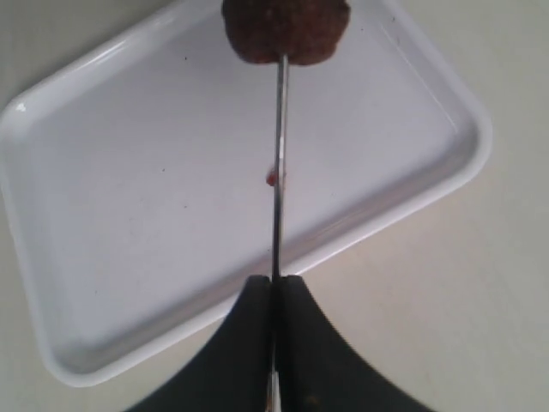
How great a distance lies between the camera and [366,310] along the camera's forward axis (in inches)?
7.94

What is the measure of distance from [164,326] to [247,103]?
0.132 meters

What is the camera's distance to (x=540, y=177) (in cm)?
20.2

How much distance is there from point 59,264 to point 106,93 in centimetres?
11.1

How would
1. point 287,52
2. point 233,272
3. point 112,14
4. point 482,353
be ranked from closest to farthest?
1. point 287,52
2. point 482,353
3. point 233,272
4. point 112,14

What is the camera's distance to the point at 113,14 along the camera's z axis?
0.979ft

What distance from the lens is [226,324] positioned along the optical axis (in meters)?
0.089

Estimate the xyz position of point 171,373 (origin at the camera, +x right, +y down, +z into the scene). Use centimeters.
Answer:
(-5.2, 9.3, 21.5)

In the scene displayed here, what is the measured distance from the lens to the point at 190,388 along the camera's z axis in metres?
0.066

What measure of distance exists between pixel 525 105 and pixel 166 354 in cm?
22.1

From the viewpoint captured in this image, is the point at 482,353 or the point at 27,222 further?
the point at 27,222

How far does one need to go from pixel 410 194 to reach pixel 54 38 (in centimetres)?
26.8

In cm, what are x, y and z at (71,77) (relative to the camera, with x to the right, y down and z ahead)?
(-13.3, -7.4, 28.1)

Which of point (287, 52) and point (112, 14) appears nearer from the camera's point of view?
point (287, 52)

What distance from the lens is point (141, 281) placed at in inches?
9.19

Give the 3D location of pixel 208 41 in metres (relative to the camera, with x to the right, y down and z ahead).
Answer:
(-0.041, -0.094, 0.270)

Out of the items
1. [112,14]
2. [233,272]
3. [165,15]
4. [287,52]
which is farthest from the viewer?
[112,14]

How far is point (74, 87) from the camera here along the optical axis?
282 mm

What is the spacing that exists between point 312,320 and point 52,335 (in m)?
0.199

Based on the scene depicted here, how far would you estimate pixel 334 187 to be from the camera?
0.728 ft

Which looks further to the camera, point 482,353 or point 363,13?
point 363,13

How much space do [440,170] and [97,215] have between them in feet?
0.635

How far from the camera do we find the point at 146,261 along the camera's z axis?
0.236 m
